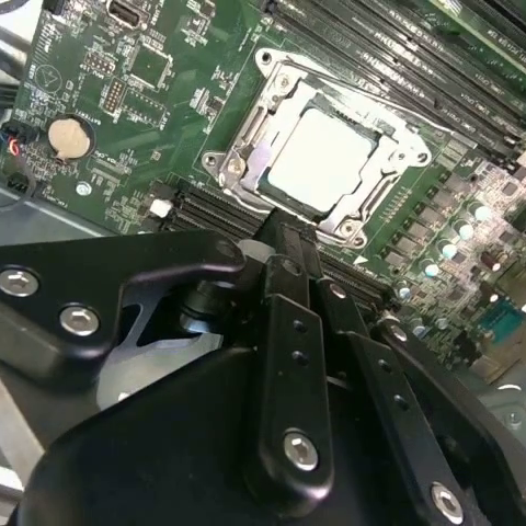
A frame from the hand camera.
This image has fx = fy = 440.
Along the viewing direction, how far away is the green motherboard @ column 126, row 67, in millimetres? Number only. 204
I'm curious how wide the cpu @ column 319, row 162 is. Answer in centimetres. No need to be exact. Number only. 4
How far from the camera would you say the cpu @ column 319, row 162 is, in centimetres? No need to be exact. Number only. 22
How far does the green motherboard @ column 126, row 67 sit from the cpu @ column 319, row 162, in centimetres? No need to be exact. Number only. 10
